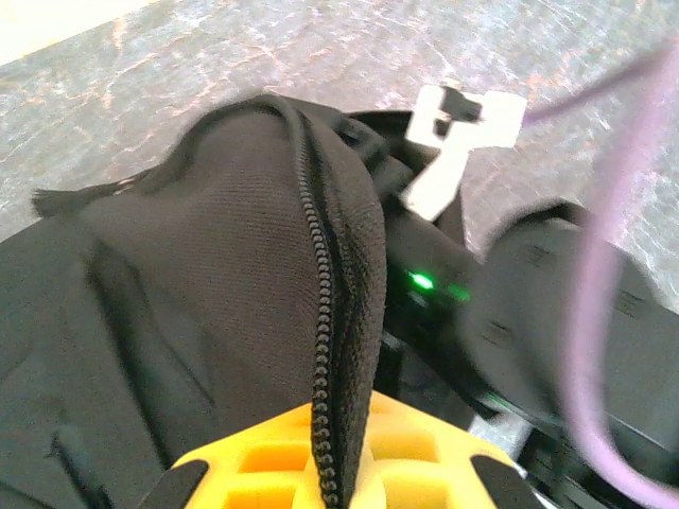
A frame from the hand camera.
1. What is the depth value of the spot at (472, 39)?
16.6 inches
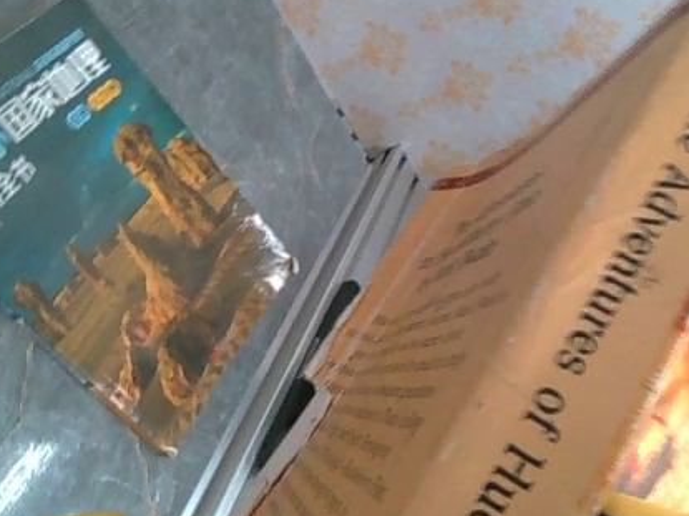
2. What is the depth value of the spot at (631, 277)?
3.0 inches
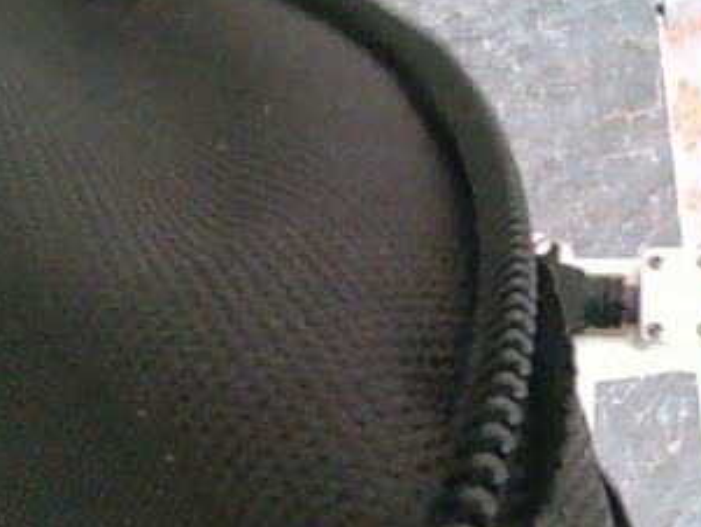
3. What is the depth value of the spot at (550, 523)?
2.7 inches
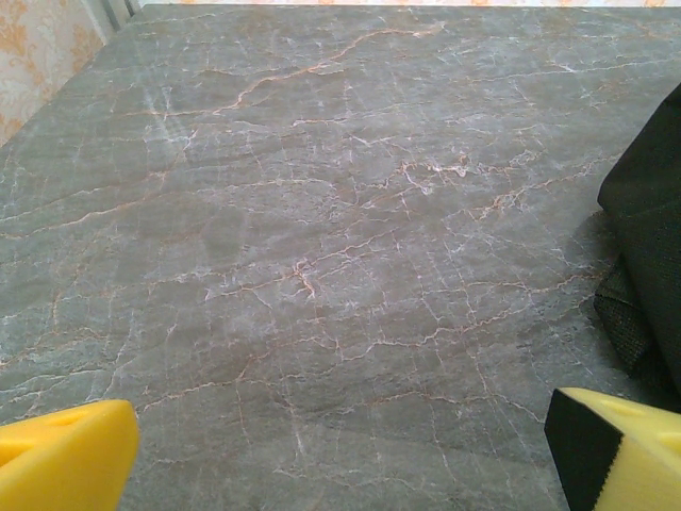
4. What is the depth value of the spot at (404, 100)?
11.0 inches
